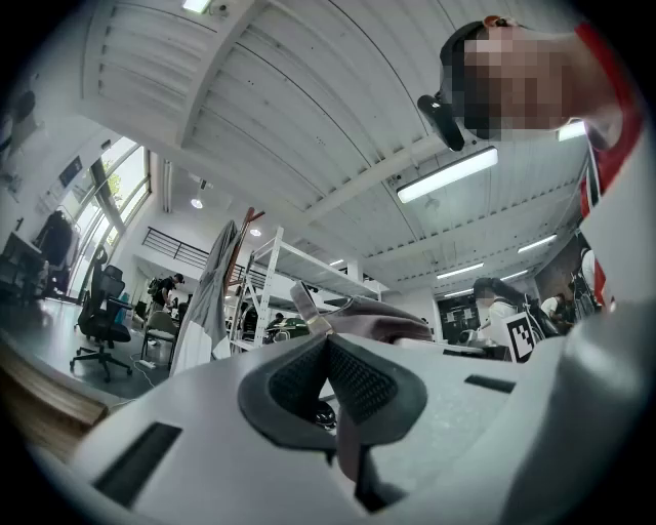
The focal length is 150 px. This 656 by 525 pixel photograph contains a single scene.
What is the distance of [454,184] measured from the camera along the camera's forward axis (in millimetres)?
1625

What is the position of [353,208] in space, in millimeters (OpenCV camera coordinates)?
(377, -800, 2251)

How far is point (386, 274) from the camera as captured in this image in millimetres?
4503

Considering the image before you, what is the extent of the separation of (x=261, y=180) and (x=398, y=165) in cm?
165.4

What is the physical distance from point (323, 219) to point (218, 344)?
2.346m

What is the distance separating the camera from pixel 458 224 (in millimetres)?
2318

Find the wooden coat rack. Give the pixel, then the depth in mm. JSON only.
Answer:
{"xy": [246, 225], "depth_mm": 682}

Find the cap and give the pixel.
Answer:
(380,326)

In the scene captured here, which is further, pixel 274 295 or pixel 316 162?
pixel 316 162

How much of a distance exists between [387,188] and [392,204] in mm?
324

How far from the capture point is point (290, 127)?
1.214m

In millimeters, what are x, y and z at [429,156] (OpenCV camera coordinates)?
(1052, -1089, 1245)

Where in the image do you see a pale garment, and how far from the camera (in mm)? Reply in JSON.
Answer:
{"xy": [211, 286], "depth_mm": 454}

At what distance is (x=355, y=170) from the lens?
166.9cm

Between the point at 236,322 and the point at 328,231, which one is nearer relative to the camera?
the point at 236,322

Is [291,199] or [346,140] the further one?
[291,199]

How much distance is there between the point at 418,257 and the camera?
11.523ft

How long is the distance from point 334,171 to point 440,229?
87.83 inches

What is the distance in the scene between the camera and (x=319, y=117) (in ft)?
3.710

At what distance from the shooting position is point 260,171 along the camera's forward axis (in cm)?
167.1
